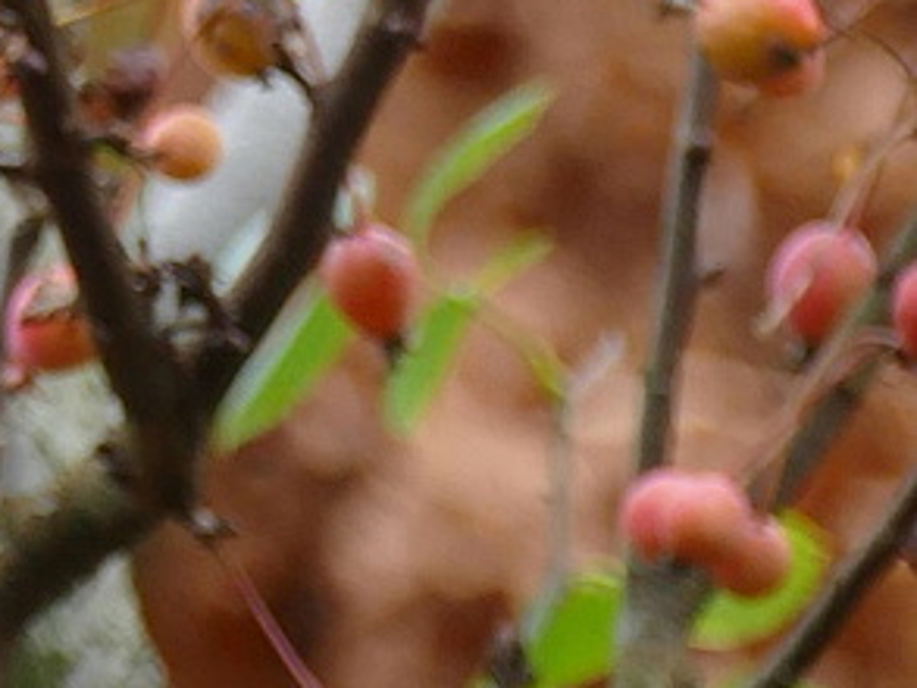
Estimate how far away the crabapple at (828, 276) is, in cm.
748.4
